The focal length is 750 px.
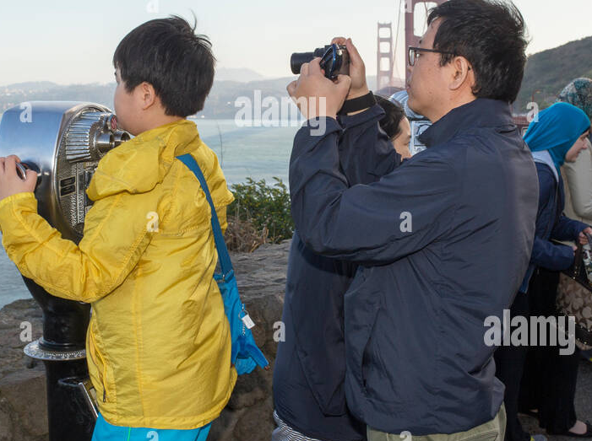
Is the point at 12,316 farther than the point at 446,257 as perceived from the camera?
Yes

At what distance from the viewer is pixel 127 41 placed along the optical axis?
5.28ft

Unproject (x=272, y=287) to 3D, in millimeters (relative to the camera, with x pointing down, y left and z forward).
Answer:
(272, 97, 3106)

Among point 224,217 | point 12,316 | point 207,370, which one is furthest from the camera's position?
point 12,316

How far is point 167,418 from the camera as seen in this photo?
161 cm

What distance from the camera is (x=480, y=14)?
1.54 meters

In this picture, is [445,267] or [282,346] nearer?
[445,267]

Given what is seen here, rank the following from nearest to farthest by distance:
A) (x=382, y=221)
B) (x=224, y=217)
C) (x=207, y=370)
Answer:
(x=382, y=221), (x=207, y=370), (x=224, y=217)

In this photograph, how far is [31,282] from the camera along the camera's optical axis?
1.64 metres

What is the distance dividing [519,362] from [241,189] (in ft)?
11.1

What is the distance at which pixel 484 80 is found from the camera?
1555mm

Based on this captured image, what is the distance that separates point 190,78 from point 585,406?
3.07 m

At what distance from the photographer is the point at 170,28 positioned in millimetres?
1623

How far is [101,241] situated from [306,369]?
632mm

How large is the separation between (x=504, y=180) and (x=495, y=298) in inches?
9.1

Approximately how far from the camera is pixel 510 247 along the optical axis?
148 centimetres

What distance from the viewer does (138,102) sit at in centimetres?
162

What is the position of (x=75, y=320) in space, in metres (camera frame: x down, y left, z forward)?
(0.23, 0.50, 1.72)

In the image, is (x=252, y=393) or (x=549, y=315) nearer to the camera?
(x=252, y=393)

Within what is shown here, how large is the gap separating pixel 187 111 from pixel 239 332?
2.00 feet

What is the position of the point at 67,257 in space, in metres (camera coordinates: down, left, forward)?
(0.07, 0.44, 1.44)

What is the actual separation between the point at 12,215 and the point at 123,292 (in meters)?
0.28

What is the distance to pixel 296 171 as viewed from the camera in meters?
1.52
